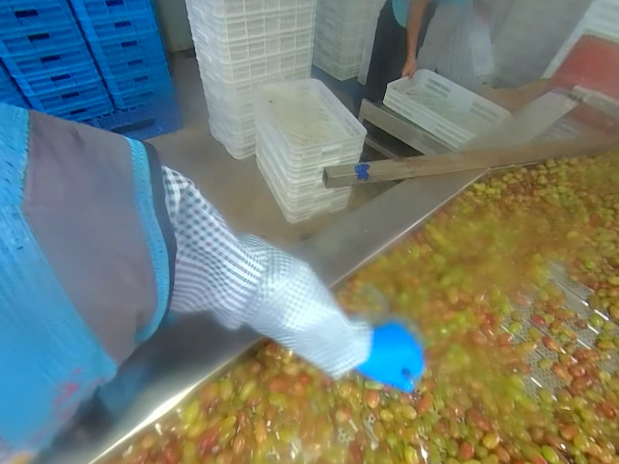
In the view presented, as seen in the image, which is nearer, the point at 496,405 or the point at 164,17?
the point at 496,405

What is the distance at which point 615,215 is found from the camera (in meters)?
0.797

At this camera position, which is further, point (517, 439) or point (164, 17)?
point (164, 17)

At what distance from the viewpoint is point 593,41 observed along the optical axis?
46.74 inches

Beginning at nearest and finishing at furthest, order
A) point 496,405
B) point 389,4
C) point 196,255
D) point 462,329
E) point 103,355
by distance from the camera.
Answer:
point 103,355 < point 196,255 < point 496,405 < point 462,329 < point 389,4

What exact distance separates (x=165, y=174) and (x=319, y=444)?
480 mm

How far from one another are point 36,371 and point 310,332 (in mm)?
288

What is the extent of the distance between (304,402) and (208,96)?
2.013 m

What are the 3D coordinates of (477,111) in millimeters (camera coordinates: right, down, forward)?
(971, -696, 1758)

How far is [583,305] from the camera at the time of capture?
0.654 m

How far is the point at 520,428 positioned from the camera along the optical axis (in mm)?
508

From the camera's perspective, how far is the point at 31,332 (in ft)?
0.584

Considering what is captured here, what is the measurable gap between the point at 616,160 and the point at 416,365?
91.0 cm

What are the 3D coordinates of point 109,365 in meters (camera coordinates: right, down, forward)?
(-0.161, 0.108, 0.245)

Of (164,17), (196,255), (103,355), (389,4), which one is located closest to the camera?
(103,355)

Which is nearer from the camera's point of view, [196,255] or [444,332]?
[196,255]

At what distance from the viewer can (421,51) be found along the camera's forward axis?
1923mm

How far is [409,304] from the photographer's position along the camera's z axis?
0.632m

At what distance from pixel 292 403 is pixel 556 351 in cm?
51.6

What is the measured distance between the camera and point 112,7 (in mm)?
1751

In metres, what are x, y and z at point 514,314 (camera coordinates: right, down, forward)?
(0.420, 0.170, 0.624)

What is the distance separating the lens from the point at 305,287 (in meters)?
0.431

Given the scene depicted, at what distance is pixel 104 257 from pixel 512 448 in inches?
25.05
